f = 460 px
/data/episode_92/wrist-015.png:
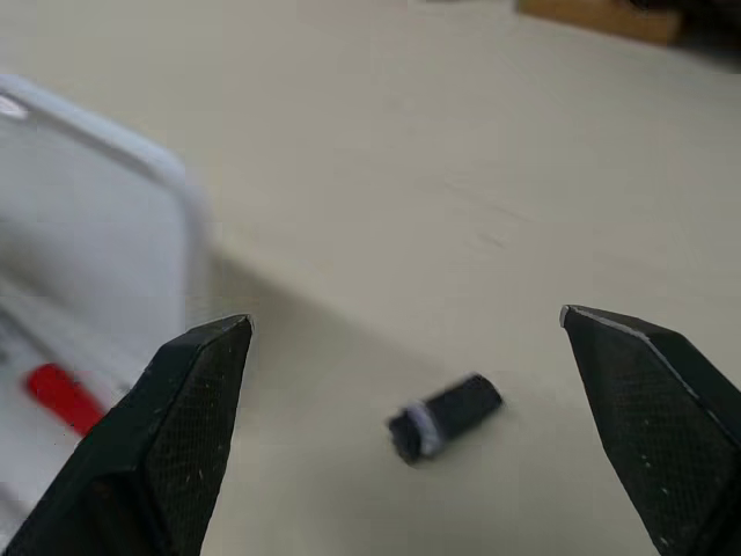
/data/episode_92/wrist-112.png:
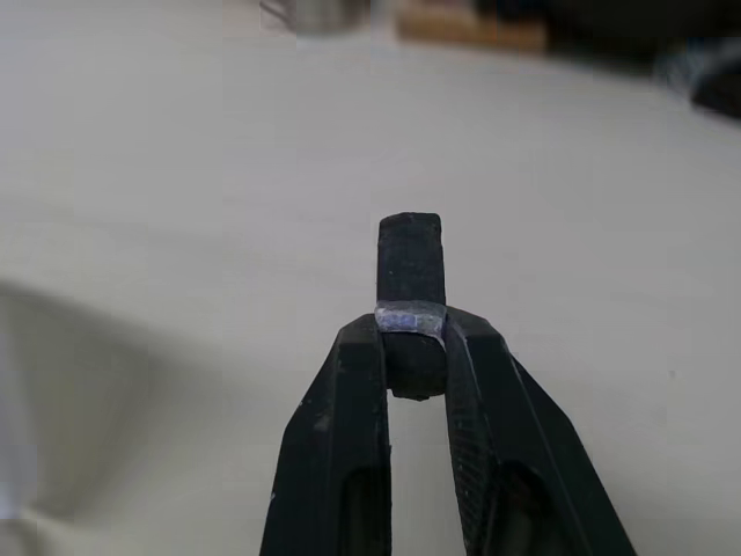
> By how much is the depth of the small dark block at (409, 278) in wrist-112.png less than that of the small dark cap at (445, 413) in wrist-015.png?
2.3 inches
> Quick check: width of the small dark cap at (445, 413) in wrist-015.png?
Approximately 0.6 inches
